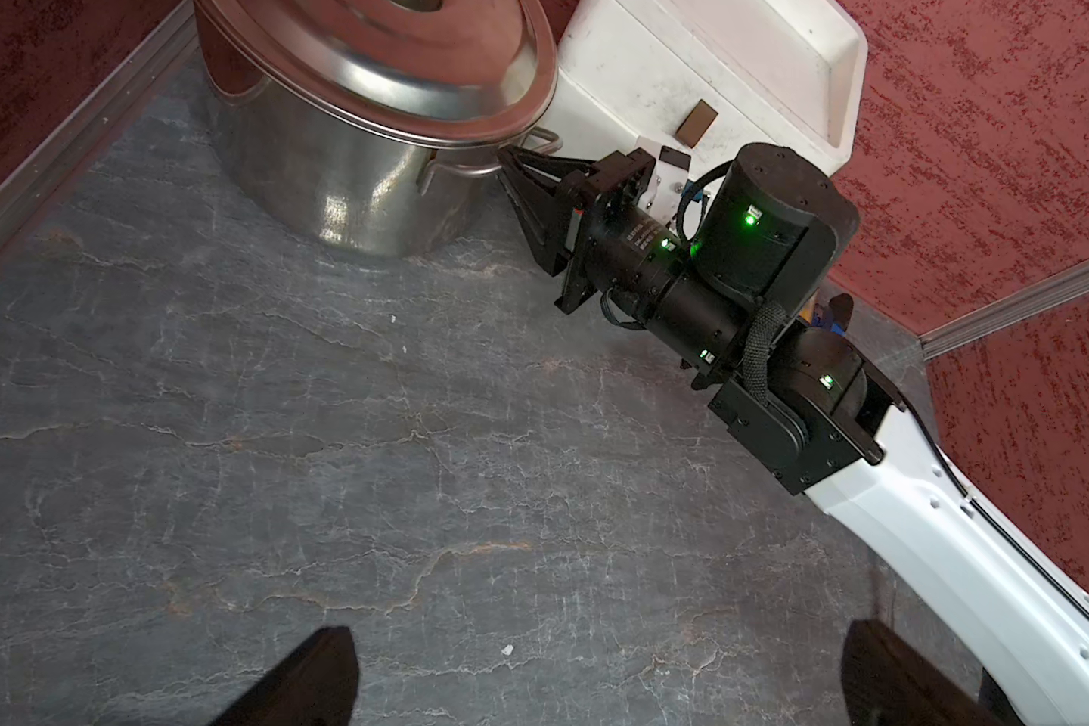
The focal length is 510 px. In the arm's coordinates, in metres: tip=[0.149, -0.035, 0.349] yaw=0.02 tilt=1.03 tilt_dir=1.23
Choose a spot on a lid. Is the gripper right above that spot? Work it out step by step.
Lid: at (380, 7)
Going straight down, the gripper lands at: (356, 634)
Gap right in the image ≈ -0.075 m (measured parallel to the ground, though from here the point appears right of the landing spot)
Gap up in the image ≈ 0.353 m
Image right, in the arm's axes = (cos(yaw), sin(yaw)) = (cos(0.02), sin(0.02)) = (1.000, 0.020)
Image up, in the arm's axes = (-sin(yaw), cos(yaw)) = (-0.020, 1.000)
Move = gap right × image right + gap up × image up = -0.075 × (1.000, 0.020) + 0.353 × (-0.020, 1.000) = (-0.082, 0.351) m
Target = tip + move = (0.149, -0.035) + (-0.082, 0.351) = (0.067, 0.316) m
Distance to move = √((-0.082)² + 0.351²) = 0.360 m
Lined up (within 0.02 m)? 0.360 ≥ 0.02, so no
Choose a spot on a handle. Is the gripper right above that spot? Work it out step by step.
Handle: at (471, 171)
Going straight down, the gripper lands at: (356, 634)
Gap right in the image ≈ 0.008 m
Gap up in the image ≈ 0.300 m
Image right, in the arm's axes = (cos(yaw), sin(yaw)) = (cos(0.02), sin(0.02)) = (1.000, 0.020)
Image up, in the arm's axes = (-sin(yaw), cos(yaw)) = (-0.020, 1.000)
Move = gap right × image right + gap up × image up = 0.008 × (1.000, 0.020) + 0.300 × (-0.020, 1.000) = (0.002, 0.300) m
Target = tip + move = (0.149, -0.035) + (0.002, 0.300) = (0.151, 0.265) m
Distance to move = √(0.002² + 0.300²) = 0.300 m
Lined up (within 0.02 m)? 0.300 ≥ 0.02, so no
